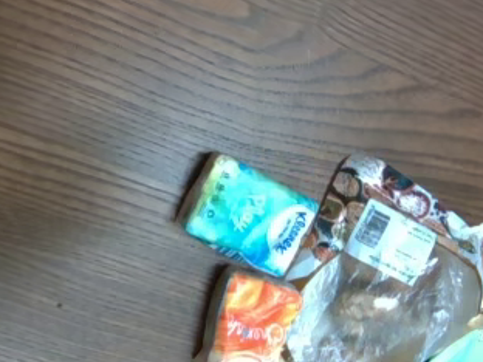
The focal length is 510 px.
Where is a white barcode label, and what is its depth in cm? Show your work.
Position in the image: (390, 243)
Edges: (358, 224), (426, 261)
Size in the image = sqrt((426 - 358)^2 + (261 - 224)^2) = 77 px
True size ≈ 4.9 cm
Depth = focal length * true size / size in the image = 510 * 4.9 / 77 = 32.5 cm
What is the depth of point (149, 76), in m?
0.31
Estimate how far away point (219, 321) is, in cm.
31.9
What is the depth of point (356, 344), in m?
0.34
